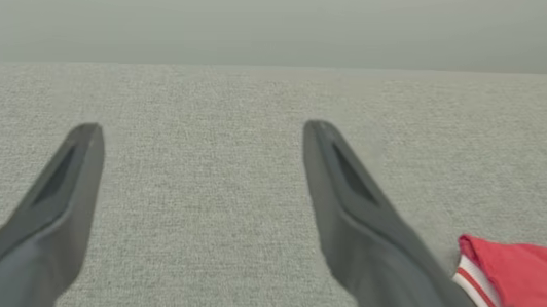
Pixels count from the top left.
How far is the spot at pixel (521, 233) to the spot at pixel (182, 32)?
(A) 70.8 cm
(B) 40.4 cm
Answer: (B) 40.4 cm
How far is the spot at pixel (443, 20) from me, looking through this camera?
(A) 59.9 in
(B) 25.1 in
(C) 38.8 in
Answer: (B) 25.1 in
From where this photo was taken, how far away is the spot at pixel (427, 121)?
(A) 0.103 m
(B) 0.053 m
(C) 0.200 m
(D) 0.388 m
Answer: (D) 0.388 m
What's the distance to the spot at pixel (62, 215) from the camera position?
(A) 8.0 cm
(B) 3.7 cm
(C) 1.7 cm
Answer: (A) 8.0 cm
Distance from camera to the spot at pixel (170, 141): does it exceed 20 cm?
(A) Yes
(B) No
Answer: (A) Yes
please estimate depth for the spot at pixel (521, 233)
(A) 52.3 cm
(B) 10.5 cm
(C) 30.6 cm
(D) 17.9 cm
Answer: (C) 30.6 cm
